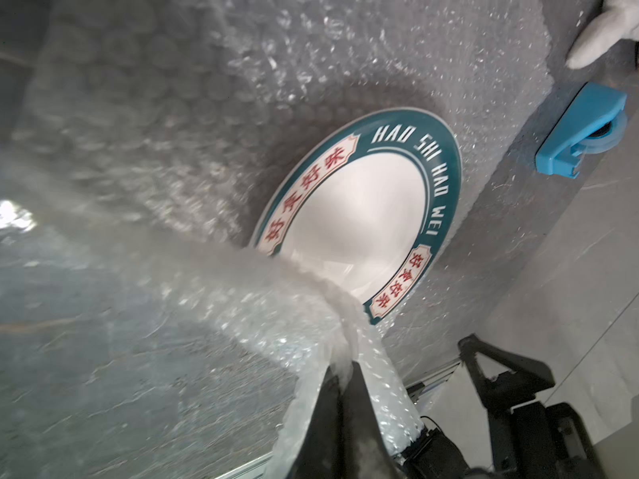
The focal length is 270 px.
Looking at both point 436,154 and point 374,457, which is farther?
point 436,154

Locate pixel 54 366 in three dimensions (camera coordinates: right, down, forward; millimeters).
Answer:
(-117, 53, 132)

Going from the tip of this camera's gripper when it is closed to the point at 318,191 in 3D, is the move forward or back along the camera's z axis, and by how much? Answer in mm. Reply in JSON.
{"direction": "forward", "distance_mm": 51}

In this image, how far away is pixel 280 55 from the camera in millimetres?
113

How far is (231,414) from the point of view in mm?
224

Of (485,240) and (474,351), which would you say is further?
(485,240)

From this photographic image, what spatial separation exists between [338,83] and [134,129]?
0.089 m

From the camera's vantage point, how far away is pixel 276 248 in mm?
154

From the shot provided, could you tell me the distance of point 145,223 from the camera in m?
0.120

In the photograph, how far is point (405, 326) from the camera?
13.37 inches

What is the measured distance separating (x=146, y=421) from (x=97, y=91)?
177mm

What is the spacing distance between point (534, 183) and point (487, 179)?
0.152 metres

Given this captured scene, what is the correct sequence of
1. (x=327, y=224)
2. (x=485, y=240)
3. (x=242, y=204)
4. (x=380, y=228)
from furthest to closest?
(x=485, y=240) > (x=380, y=228) > (x=327, y=224) > (x=242, y=204)

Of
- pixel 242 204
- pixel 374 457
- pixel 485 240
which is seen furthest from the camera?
pixel 485 240

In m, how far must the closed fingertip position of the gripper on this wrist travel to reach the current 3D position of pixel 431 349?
0.434

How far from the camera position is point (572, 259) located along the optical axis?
0.602 meters

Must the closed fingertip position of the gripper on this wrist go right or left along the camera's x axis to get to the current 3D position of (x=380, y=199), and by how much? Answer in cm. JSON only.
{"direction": "right", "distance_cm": 3.4}

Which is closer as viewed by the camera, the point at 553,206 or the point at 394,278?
the point at 394,278

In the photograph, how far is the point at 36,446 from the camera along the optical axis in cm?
14.8

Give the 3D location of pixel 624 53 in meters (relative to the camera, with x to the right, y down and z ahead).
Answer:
(0.392, -0.223, 0.302)

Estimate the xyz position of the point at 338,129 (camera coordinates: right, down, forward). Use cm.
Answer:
(1.1, -5.6, 14.4)

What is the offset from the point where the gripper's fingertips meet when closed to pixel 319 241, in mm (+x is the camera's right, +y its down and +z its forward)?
(-8, -47, 74)

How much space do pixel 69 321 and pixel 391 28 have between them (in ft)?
0.643

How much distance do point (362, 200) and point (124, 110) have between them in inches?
4.79

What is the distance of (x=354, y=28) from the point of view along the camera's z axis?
0.122 m

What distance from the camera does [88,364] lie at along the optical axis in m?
0.140

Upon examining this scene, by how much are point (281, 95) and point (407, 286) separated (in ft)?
0.638
